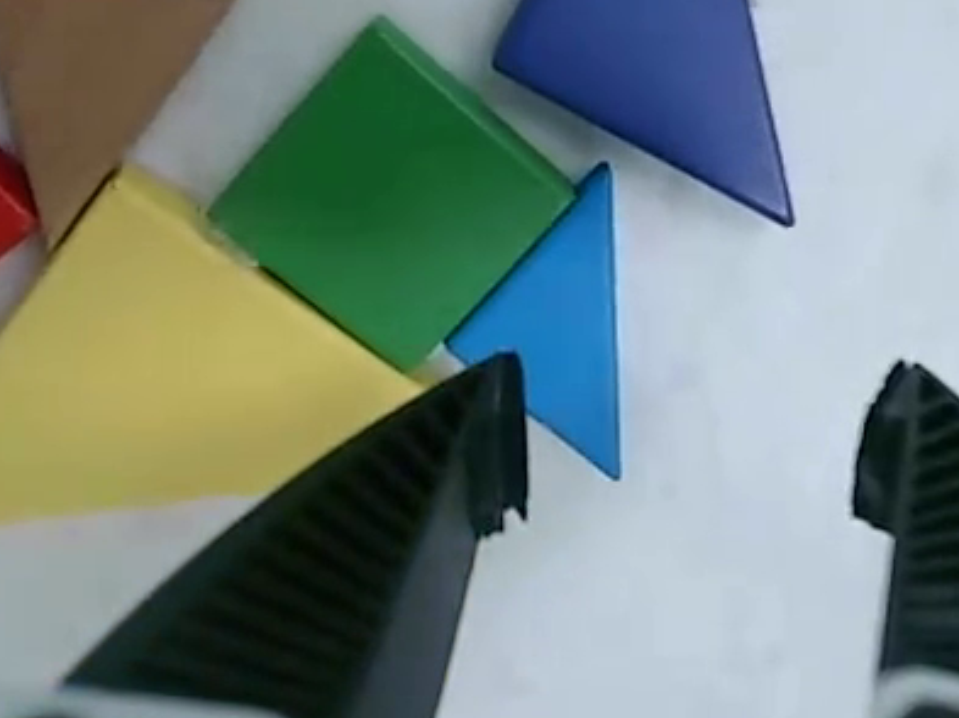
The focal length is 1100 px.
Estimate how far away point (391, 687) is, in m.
0.091
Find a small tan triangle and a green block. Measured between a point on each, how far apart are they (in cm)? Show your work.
Small tan triangle: pixel (93, 50), depth ≈ 14.2 cm
Green block: pixel (391, 201), depth ≈ 14.9 cm
Gap across the image ≈ 4.2 cm
Depth gap = 14.9 − 14.2 = 0.7 cm
Distance = √(gap across the image² + depth gap²) = √(4.2² + 0.7²) = 4.3 cm
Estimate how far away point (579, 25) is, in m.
0.144
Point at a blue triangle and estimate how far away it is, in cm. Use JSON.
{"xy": [630, 30], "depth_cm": 14.5}
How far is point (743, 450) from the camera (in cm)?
17.5
